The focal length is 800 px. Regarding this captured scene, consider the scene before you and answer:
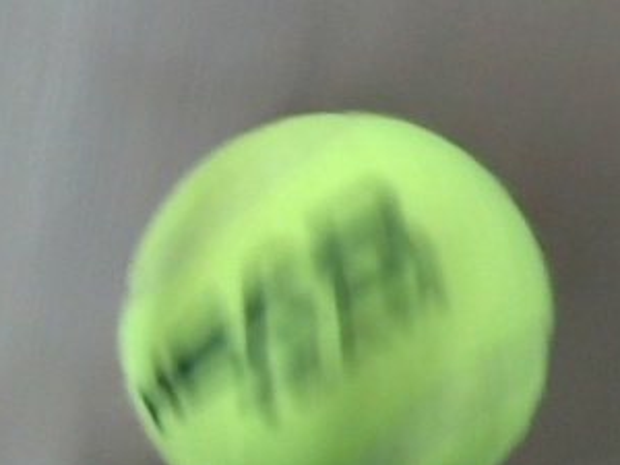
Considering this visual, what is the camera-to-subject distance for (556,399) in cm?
16.3

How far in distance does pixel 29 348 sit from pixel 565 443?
4.28 inches

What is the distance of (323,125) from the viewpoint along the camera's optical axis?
0.127 m

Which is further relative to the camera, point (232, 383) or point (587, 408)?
point (587, 408)

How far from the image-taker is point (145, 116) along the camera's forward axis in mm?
154

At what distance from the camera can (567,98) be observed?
154 millimetres

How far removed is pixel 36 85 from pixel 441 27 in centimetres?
7.7

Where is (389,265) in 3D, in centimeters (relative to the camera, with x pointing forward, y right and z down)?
(11.7, 1.2, 0.5)

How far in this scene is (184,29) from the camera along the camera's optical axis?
0.151 m

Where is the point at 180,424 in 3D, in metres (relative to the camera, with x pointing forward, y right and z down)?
(0.124, -0.019, 0.029)

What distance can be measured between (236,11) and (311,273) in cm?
6.0

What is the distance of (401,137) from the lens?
0.412ft

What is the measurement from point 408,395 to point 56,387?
7.6cm

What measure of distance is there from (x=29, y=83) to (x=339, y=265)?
74mm

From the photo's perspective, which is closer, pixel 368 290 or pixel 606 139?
pixel 368 290

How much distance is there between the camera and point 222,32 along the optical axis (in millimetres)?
152

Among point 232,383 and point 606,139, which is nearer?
point 232,383

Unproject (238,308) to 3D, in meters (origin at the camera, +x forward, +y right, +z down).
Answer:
(0.118, -0.010, 0.011)

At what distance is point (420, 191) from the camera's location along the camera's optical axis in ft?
0.396

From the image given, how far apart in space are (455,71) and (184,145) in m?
0.054

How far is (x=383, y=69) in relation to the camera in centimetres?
15.3
